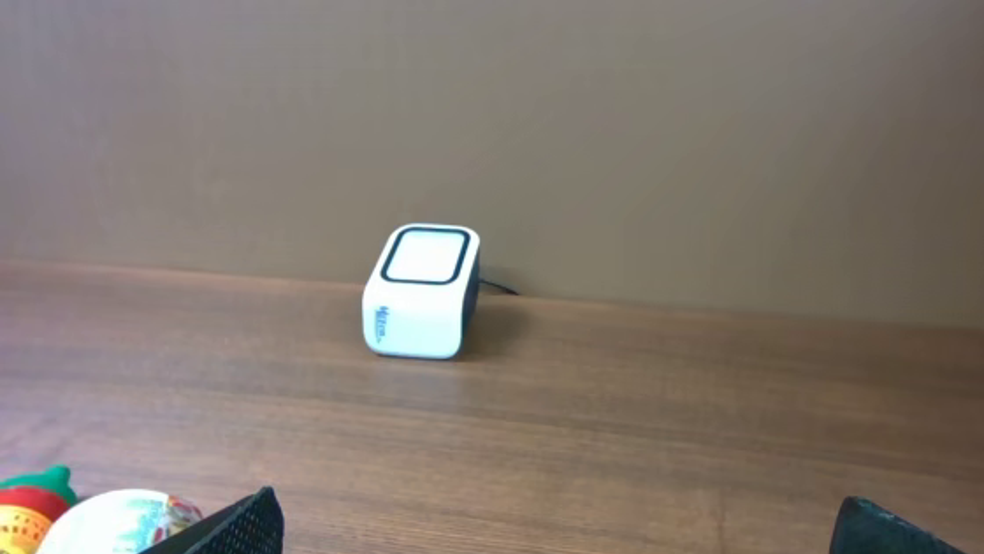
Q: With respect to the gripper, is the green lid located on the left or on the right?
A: left
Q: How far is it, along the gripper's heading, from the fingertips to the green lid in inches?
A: 6.7 inches
